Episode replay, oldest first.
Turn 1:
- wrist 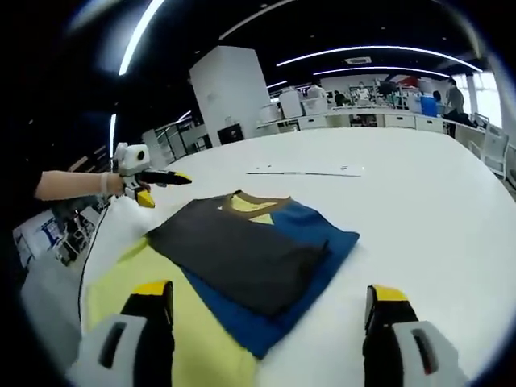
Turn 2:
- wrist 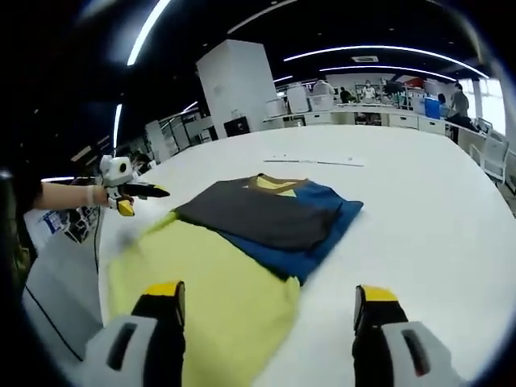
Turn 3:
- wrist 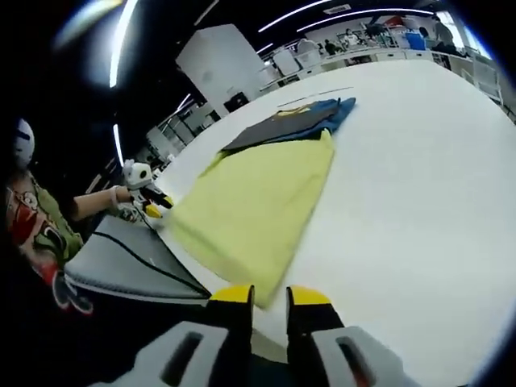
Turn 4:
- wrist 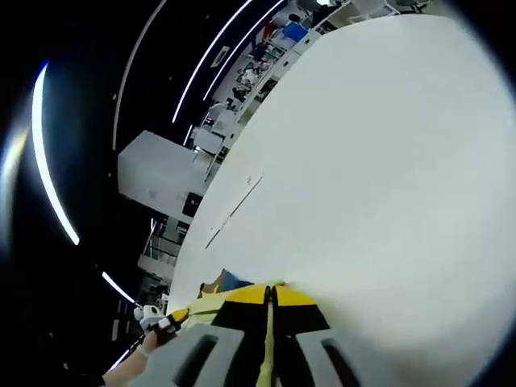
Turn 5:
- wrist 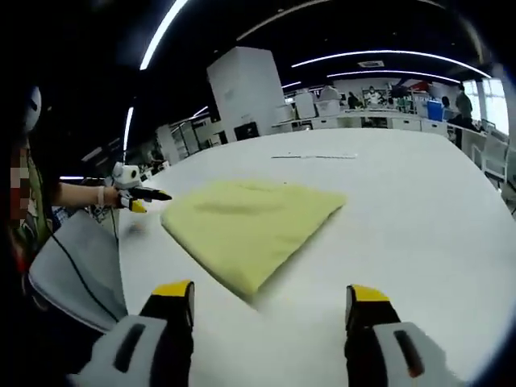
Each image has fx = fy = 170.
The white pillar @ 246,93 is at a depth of 97.6 in.
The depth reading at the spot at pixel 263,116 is 108.6 in.
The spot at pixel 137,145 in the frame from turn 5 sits 168.5 in from the camera.
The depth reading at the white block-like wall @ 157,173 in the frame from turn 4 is 95.4 in.
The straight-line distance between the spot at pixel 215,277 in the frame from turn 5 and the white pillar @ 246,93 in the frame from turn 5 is 122.3 in.
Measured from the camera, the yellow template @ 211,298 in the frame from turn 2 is 6.2 in away.
